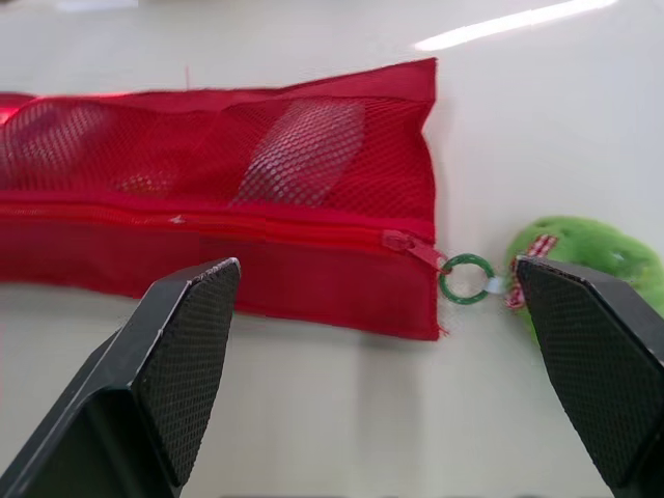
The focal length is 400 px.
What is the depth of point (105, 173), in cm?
20.6
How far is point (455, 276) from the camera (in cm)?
17.0
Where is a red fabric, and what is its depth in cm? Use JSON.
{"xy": [337, 147], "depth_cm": 20.0}
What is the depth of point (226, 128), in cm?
22.3
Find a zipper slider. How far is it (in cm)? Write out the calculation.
Pixel: (395, 239)
Edges: (383, 234), (443, 261)
Span in pixels = √((443 - 383)² + (261 - 234)²) = 66 px
Physical span ≈ 2.8 cm
Depth = focal length · physical span / span in pixels = 400 · 2.8 / 66 = 17.0 cm
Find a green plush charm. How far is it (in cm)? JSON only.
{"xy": [579, 241], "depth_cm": 17.1}
